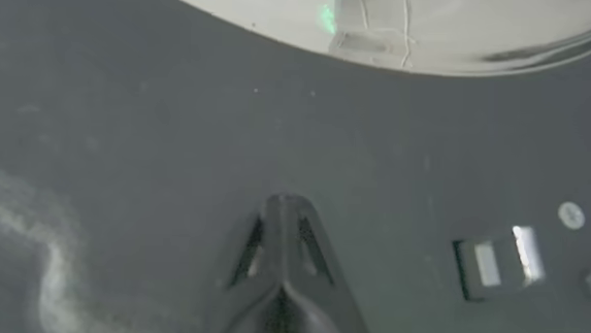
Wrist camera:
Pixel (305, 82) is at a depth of 0.159 m.
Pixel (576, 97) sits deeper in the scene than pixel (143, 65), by 0.045 m.
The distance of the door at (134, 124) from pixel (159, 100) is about 0.010 m.
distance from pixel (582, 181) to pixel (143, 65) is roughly 0.146 m
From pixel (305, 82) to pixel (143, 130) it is 0.052 m.
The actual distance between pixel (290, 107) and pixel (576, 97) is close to 0.109 m.
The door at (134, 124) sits 0.135 m from the camera.
